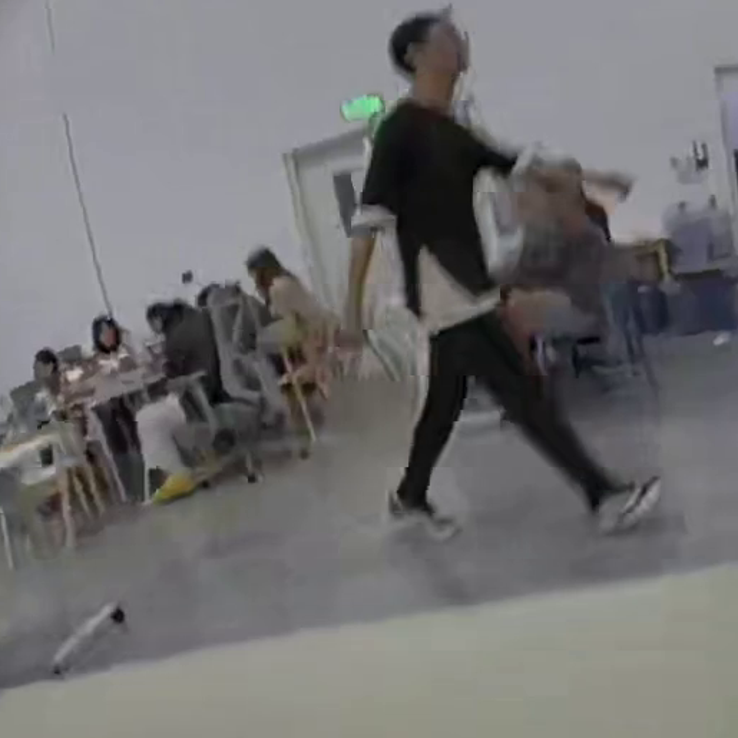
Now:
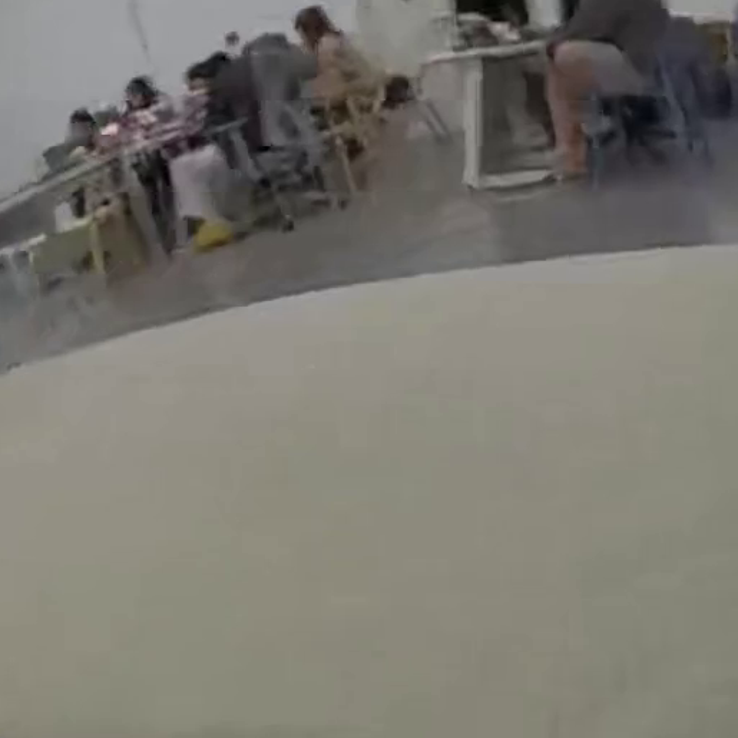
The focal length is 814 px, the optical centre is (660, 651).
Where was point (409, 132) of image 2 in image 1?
[362, 370]
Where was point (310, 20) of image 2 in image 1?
[261, 263]
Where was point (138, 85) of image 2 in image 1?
[100, 325]
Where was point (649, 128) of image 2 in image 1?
[593, 355]
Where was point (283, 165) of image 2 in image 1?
[243, 415]
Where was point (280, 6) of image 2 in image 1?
[231, 246]
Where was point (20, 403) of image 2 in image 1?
[19, 730]
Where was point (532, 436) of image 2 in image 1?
out of view
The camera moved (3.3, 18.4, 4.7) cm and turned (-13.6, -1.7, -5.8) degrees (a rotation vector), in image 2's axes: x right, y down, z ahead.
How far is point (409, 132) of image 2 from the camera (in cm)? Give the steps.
Same point in image 1: (362, 370)
Lens distortion: too large to triangulate
Depth ≈ 513.6 cm
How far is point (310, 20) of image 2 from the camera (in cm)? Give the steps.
Same point in image 1: (261, 263)
Lens distortion: too large to triangulate
Depth ≈ 376.7 cm
